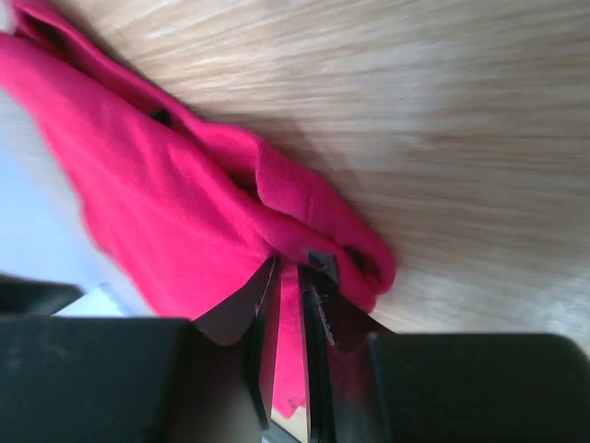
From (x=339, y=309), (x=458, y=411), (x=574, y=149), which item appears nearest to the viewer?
(x=458, y=411)

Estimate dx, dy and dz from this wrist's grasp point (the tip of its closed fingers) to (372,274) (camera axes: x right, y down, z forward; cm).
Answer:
(2.9, 0.0, -2.7)

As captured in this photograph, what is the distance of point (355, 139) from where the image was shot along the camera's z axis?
0.101 meters

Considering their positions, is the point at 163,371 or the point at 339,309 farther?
the point at 339,309

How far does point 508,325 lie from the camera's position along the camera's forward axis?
10.4 cm

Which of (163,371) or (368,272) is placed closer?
(163,371)

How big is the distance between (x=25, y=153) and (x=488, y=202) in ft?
1.765

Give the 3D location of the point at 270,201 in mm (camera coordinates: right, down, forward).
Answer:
(-9, -7, 121)

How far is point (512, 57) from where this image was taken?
66mm

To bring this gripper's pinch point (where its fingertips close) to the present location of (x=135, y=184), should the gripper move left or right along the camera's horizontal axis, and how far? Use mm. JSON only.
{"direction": "left", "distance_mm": 65}

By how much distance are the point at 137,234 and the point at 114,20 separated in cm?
11.1

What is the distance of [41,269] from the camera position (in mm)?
722

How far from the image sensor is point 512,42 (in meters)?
0.065

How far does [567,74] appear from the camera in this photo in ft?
0.205

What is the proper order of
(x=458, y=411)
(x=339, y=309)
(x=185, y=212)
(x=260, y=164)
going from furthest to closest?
1. (x=185, y=212)
2. (x=260, y=164)
3. (x=339, y=309)
4. (x=458, y=411)

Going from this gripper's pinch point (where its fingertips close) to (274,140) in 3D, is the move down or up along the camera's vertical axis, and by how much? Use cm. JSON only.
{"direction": "up", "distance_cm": 4.5}

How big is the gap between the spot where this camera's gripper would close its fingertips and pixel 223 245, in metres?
0.029

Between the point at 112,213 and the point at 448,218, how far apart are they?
0.642ft

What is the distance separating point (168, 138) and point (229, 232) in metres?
0.044

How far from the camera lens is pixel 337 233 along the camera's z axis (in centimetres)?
11.9

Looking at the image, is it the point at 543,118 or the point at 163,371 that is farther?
the point at 543,118

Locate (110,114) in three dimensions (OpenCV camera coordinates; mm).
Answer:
(-77, -44, 148)

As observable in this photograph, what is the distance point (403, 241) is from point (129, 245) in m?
0.179

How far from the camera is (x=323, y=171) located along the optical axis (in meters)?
0.117

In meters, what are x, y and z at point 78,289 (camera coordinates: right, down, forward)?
(-0.197, 0.062, 0.325)

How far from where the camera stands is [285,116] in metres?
0.114

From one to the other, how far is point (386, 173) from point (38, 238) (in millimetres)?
807
